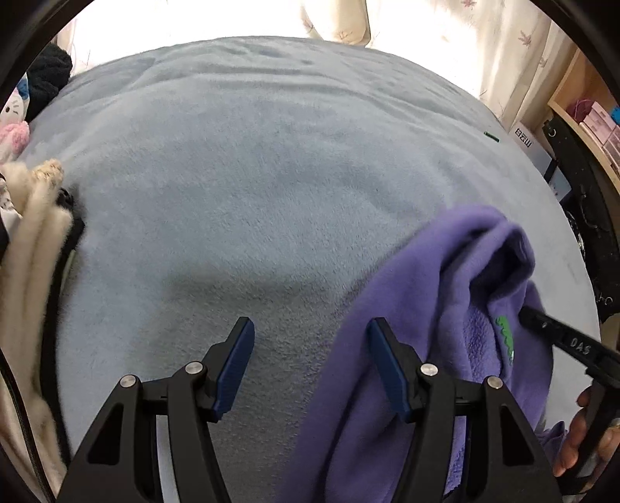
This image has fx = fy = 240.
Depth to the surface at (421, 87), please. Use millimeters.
356 millimeters from the camera.
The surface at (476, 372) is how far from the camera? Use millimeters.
That's 116 millimeters.
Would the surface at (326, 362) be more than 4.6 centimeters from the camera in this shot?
Yes
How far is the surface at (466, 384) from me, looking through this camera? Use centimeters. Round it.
7 centimeters from the camera.
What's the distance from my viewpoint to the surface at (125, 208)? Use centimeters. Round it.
The surface at (125, 208) sits about 13 centimeters away.
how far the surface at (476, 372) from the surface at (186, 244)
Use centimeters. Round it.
approx 20 centimeters
